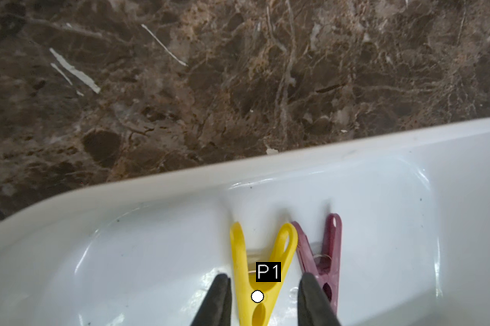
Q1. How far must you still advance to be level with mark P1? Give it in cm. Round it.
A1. About 2 cm

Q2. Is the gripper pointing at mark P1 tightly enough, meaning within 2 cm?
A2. No

